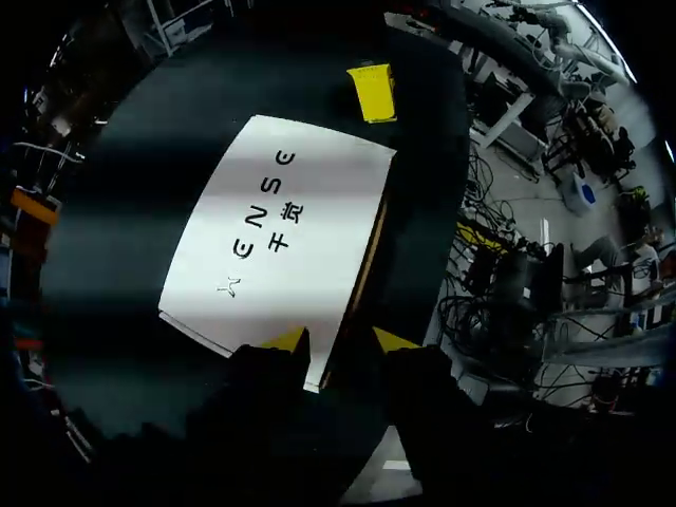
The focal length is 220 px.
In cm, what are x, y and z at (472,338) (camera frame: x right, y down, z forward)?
(58.5, 39.9, 79.8)

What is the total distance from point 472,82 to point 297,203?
2.19 metres

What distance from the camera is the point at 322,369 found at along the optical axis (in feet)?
0.44

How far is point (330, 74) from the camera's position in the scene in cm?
24.8

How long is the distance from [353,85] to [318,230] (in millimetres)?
231

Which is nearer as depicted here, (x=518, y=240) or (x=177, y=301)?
(x=177, y=301)

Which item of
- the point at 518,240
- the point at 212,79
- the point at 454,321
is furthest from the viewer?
the point at 518,240

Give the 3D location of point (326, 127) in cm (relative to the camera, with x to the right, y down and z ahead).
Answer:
(-1.4, -13.4, 22.1)

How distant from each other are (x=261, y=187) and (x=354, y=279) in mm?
98

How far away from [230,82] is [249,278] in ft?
0.99

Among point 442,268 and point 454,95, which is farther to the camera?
point 454,95

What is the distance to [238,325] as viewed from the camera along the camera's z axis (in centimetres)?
13.7

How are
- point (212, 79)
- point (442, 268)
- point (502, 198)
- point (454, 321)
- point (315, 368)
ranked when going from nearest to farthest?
point (315, 368) < point (442, 268) < point (212, 79) < point (454, 321) < point (502, 198)

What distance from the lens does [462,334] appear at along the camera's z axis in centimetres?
80.8

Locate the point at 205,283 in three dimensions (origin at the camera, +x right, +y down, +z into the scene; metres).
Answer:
(-0.099, 0.026, 0.142)

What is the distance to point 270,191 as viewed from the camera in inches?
6.28

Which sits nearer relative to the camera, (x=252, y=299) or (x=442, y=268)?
(x=252, y=299)

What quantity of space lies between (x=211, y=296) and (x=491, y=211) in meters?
1.42

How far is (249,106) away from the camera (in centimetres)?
22.4

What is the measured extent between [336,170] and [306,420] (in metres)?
0.22

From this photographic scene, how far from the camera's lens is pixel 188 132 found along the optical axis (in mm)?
210

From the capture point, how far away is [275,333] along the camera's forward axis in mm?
138

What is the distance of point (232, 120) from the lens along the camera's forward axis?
0.713ft
